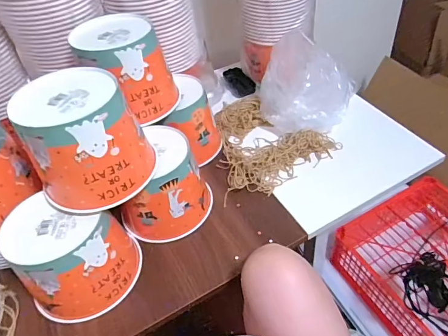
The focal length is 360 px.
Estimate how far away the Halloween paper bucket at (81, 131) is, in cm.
48.9
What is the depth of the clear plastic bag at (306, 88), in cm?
74.6
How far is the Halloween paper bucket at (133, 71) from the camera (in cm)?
60.3
